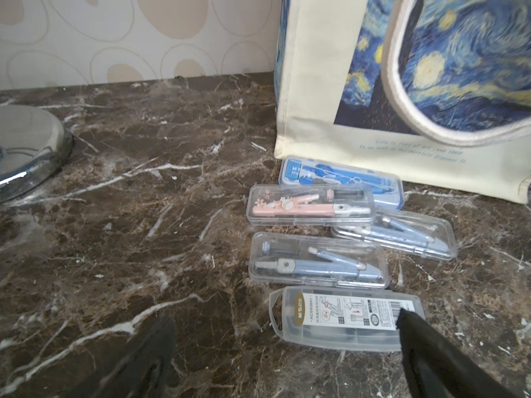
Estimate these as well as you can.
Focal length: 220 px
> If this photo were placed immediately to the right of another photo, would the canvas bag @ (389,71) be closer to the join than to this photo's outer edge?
No.
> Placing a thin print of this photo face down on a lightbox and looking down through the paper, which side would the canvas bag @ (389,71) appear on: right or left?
Left.
